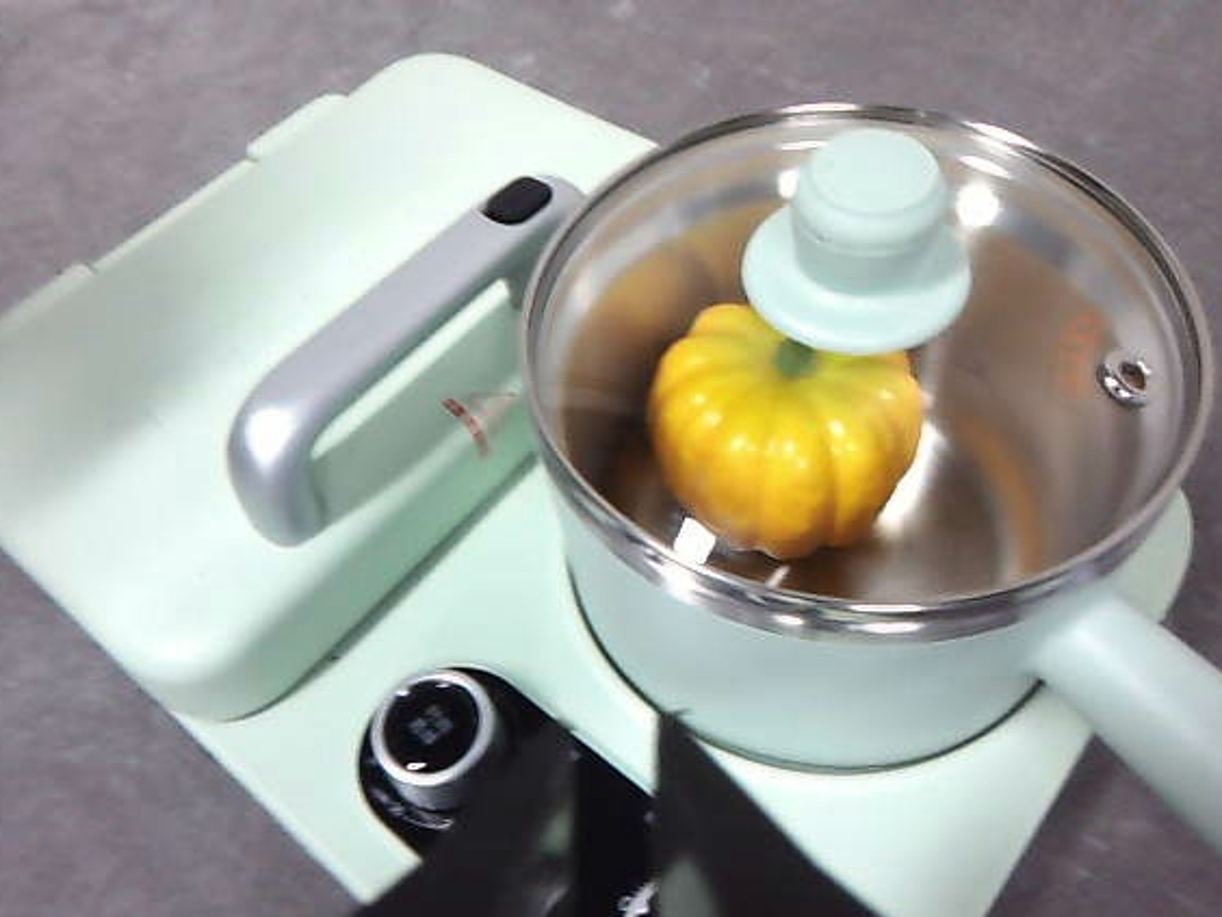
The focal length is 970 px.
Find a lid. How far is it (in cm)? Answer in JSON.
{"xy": [887, 228], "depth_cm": 19.5}
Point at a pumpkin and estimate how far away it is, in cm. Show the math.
Position in the image: (787, 443)
Edges: (650, 399), (901, 474)
Size in the image = √((901 - 650)² + (474 - 399)²) = 262 px
Real size ≈ 7.4 cm
Depth = focal length × real size / size in the image = 970 × 7.4 / 262 = 27.4 cm
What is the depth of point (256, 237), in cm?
35.6
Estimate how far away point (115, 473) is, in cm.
29.8
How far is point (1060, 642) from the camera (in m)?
0.21
